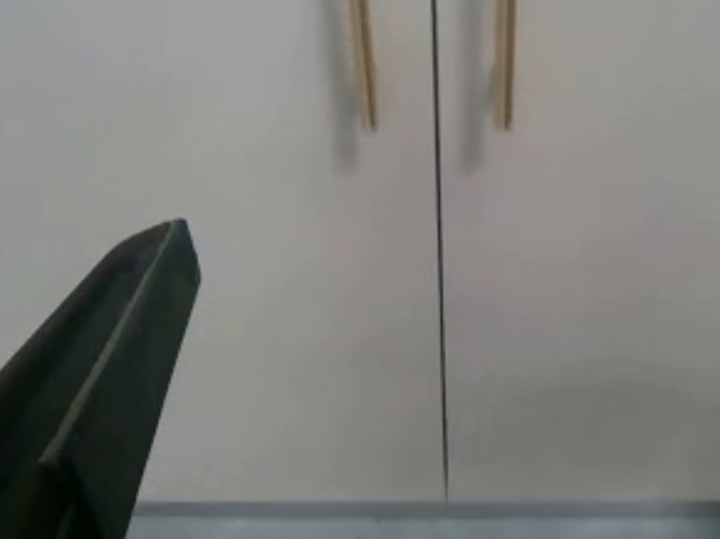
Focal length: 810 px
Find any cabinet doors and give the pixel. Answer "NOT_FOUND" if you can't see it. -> column 441, row 320
